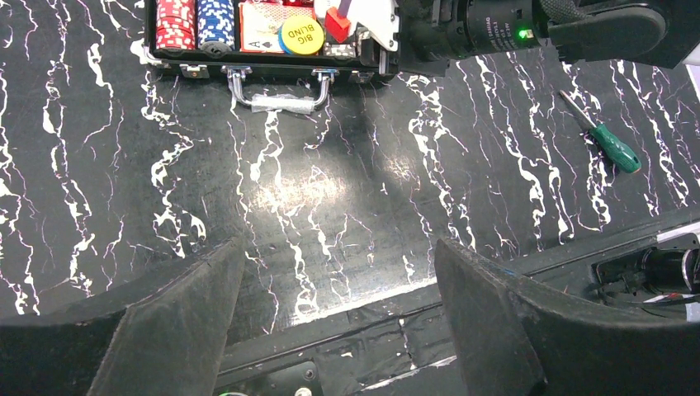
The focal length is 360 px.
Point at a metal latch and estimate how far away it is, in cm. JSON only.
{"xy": [193, 70], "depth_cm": 39.2}
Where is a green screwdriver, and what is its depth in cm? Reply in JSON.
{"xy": [618, 152], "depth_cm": 52.0}
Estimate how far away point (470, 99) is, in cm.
50.4
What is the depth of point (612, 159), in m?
0.533
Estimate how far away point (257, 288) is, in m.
0.403
